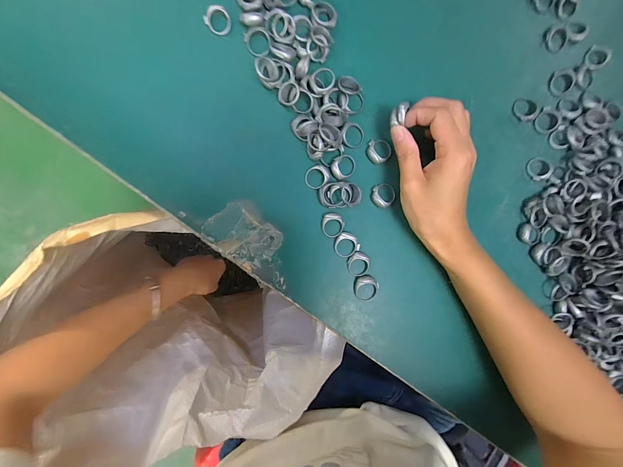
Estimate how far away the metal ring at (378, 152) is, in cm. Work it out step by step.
Opposite edges: (365, 152), (391, 152)
Physical size ≈ 2.5 cm
Size in pixels = 391 - 365 = 26 px
Focal length ≈ 300 px
Depth = focal length * physical size / size in pixels = 300 * 2.5 / 26 = 28.8 cm
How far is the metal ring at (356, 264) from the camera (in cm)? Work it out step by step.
Opposite edges: (358, 251), (358, 276)
Physical size ≈ 2.4 cm
Size in pixels = 276 - 251 = 25 px
Depth = focal length * physical size / size in pixels = 300 * 2.4 / 25 = 28.8 cm
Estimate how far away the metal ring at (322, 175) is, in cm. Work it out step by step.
Opposite edges: (304, 177), (330, 177)
Physical size ≈ 2.4 cm
Size in pixels = 330 - 304 = 26 px
Depth = focal length * physical size / size in pixels = 300 * 2.4 / 26 = 27.7 cm
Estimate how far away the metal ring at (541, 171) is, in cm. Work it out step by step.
Opposite edges: (525, 169), (554, 169)
Physical size ≈ 3.0 cm
Size in pixels = 554 - 525 = 29 px
Depth = focal length * physical size / size in pixels = 300 * 3.0 / 29 = 31.0 cm
